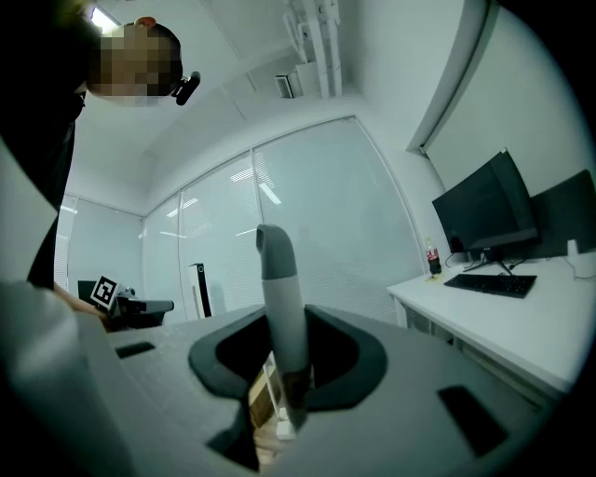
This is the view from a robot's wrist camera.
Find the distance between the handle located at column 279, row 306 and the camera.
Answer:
7.8 centimeters
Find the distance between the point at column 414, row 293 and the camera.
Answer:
56.7 centimeters
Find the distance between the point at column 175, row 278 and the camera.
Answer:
136.3 centimeters
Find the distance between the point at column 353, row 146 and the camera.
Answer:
107.0 centimeters
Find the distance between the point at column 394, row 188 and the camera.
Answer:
94.8 centimeters
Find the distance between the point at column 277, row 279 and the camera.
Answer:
8.1 centimeters
